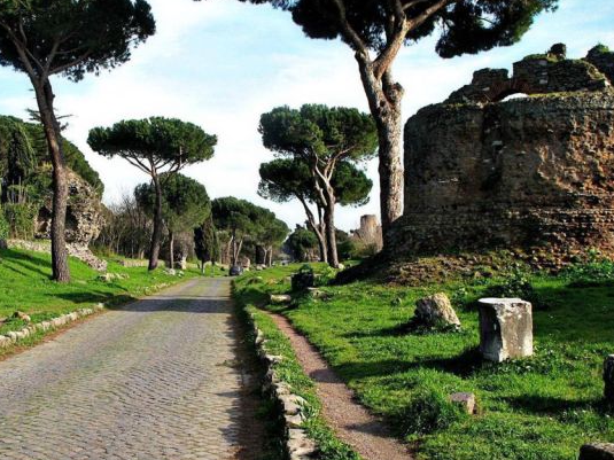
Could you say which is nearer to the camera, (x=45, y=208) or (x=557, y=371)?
(x=557, y=371)

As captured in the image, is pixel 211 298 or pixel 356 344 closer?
pixel 356 344

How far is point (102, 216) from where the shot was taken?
5096 cm

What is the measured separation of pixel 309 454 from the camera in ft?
19.7

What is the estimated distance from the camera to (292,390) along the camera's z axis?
26.9 feet

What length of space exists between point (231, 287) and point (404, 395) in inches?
1105

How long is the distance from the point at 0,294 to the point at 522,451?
18.0 meters

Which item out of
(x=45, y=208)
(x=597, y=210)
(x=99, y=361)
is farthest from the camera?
(x=45, y=208)

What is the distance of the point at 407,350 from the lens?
10.4 meters

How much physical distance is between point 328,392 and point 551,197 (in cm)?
1188

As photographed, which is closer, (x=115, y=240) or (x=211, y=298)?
(x=211, y=298)

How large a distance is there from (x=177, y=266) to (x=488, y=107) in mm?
50297

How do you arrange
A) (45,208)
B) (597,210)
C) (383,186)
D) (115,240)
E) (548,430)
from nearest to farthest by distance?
(548,430), (597,210), (383,186), (45,208), (115,240)

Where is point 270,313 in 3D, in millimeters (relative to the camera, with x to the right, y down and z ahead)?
(-1009, 2206, 18226)

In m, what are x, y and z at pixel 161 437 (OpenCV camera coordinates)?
(-1.47, 2.08, 6.84)

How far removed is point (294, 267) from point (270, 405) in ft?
132

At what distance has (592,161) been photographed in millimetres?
18384

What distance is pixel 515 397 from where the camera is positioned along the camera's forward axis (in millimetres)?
7619

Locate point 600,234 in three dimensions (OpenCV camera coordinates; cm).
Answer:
(725, 6, 1814)

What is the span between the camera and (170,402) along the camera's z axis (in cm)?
842

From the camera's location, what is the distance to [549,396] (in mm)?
7542

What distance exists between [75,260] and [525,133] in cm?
2454

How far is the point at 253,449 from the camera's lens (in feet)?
21.7
